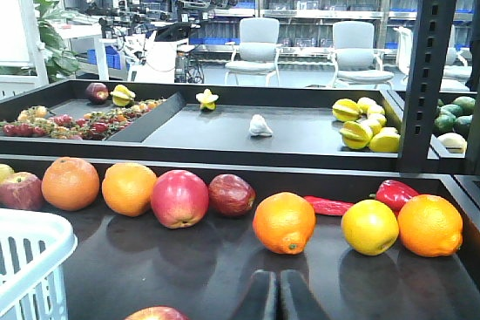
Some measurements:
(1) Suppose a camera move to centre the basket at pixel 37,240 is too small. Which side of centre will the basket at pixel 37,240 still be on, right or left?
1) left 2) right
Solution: 1
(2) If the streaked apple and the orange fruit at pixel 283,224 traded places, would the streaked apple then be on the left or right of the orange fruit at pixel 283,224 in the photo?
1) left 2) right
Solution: 2
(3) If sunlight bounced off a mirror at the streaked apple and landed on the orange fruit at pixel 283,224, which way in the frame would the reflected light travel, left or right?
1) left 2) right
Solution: 2
